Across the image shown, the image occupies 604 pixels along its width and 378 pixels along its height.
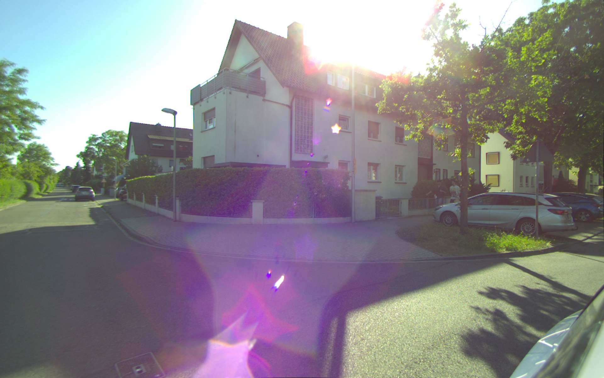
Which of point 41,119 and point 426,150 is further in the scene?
point 426,150

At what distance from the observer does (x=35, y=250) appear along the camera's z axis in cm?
743

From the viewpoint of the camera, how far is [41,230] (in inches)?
420

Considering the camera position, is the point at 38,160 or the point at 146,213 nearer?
the point at 146,213

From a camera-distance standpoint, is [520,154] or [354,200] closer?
[354,200]

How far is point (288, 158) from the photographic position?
55.8 feet

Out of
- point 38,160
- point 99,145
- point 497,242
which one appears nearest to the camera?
point 497,242

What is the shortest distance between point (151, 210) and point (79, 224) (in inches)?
230

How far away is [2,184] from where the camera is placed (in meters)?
24.3

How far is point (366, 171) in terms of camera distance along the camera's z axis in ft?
68.8

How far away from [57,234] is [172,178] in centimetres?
496

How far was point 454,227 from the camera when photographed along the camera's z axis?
11.1 meters

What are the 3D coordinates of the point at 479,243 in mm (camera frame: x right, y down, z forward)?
(4794, 1470, 8245)

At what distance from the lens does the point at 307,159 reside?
16464 mm

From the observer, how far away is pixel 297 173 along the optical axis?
39.1ft

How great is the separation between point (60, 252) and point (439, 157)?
88.5 ft

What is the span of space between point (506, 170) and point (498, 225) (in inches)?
1369

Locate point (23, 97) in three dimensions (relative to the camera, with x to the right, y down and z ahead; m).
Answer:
(-19.94, -6.11, 22.67)

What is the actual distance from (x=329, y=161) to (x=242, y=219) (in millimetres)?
8448

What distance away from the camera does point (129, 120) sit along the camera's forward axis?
53.8 metres

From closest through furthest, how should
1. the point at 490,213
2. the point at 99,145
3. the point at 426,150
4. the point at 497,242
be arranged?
1. the point at 497,242
2. the point at 490,213
3. the point at 426,150
4. the point at 99,145

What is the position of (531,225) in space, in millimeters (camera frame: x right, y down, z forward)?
(7904, 1296, 10587)

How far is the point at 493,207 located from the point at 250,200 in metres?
8.94
